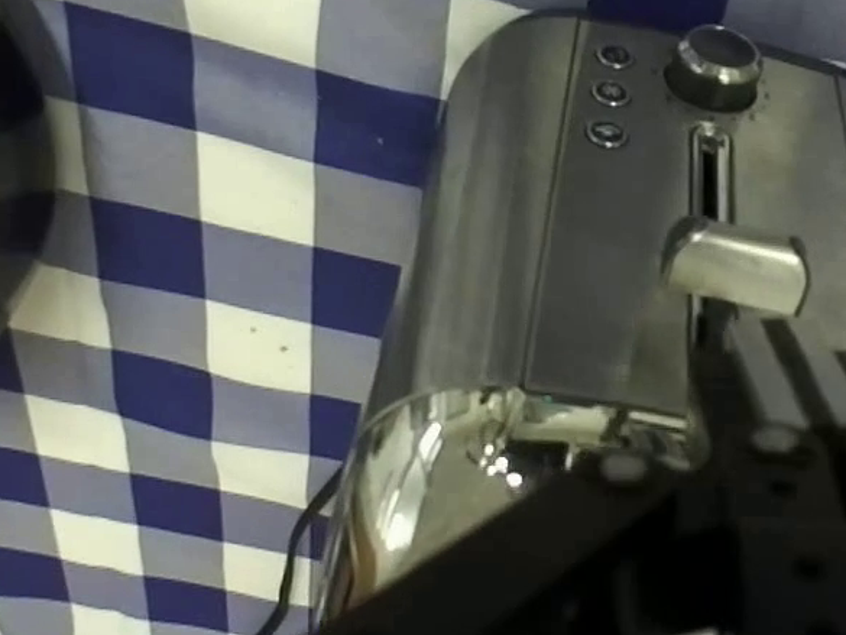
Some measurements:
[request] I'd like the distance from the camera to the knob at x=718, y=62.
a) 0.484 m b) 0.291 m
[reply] b) 0.291 m
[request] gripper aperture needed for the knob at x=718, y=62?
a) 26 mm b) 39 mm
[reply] a) 26 mm
